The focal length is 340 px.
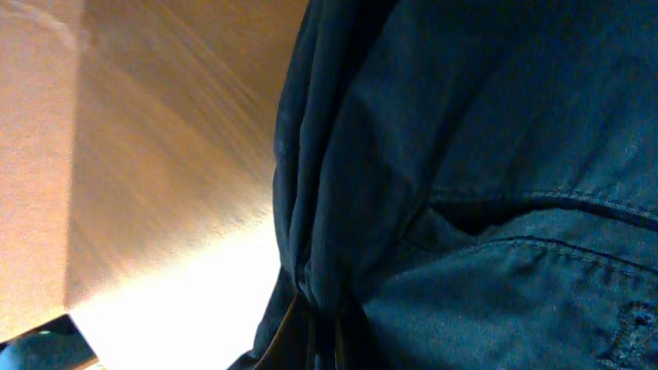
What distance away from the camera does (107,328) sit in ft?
1.375

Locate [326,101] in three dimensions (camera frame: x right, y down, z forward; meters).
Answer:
(-0.002, -0.037, 0.146)

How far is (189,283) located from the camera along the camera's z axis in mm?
294

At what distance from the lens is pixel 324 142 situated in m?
0.150

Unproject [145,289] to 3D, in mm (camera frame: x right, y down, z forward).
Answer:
(-191, 107, 342)

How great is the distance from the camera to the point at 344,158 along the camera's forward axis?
144mm

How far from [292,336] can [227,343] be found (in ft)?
0.820

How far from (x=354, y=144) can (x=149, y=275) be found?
0.946 ft

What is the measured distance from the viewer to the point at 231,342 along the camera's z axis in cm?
27.6

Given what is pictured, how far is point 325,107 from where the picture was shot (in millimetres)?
146

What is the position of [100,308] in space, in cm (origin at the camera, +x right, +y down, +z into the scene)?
(-29.1, 15.6, 41.9)

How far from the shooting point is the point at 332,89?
0.145 metres

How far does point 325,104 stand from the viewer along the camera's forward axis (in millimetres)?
146

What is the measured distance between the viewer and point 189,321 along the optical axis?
30.6 cm
